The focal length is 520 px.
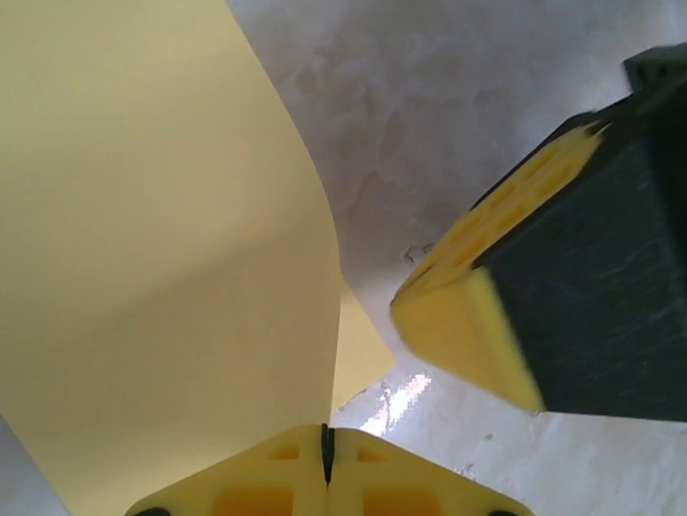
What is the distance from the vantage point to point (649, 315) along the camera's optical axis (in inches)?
3.76

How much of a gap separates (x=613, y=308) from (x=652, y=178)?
0.025 metres

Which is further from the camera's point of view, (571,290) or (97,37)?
(97,37)

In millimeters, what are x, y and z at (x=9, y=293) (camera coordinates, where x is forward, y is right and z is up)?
(127, -85, -9)

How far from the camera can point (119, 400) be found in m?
0.135

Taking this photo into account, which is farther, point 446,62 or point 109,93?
point 446,62

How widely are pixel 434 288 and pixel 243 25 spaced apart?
10.5 centimetres

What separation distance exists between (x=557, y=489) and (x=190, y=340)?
0.485 feet

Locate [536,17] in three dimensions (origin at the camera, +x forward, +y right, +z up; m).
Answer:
(0.212, 0.078, 0.098)

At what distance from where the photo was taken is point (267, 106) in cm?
16.1

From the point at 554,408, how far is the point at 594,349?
0.016 meters

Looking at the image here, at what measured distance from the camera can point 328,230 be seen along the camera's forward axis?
16.5 cm

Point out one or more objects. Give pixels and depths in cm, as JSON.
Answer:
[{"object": "sheet", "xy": [111, 212], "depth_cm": 13.9}]

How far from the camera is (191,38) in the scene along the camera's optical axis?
15.3cm

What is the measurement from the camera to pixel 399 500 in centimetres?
7.1

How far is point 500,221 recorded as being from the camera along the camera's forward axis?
4.48 inches

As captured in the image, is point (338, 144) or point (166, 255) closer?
point (166, 255)

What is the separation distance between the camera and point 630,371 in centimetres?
10.0
